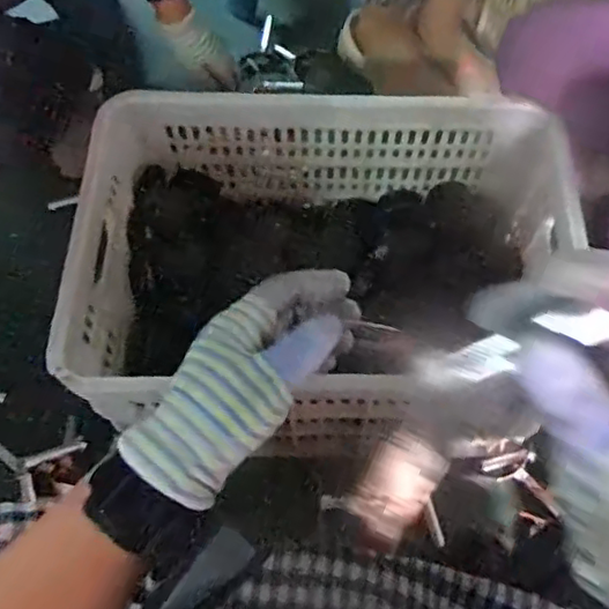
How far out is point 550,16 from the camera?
2.762ft

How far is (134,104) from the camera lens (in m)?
0.78

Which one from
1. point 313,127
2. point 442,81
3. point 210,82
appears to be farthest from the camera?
point 442,81

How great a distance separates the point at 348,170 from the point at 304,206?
0.10m

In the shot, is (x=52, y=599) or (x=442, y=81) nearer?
(x=52, y=599)

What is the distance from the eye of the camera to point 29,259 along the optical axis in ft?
3.32

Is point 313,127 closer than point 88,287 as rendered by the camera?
No

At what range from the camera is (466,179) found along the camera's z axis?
900 millimetres

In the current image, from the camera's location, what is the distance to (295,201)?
942mm

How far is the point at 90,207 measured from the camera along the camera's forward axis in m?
0.71

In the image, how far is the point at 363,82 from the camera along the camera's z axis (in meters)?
1.19

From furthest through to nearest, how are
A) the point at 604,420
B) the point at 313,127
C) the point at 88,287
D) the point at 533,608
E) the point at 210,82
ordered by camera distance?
1. the point at 210,82
2. the point at 313,127
3. the point at 88,287
4. the point at 533,608
5. the point at 604,420

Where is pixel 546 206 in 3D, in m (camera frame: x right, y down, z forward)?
(0.283, -0.116, 0.770)

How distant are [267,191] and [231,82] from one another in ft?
0.68

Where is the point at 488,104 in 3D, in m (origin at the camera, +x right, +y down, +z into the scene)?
(0.216, -0.236, 0.771)

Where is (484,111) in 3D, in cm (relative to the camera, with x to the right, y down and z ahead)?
(21.4, -22.9, 77.7)

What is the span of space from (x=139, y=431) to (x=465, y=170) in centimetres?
64.9

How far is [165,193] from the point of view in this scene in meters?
0.87

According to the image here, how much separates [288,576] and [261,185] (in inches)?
20.47

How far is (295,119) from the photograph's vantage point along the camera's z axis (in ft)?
2.65

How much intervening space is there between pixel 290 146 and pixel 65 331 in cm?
35.0

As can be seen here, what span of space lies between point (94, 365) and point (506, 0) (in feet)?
2.87

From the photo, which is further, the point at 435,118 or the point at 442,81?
the point at 442,81
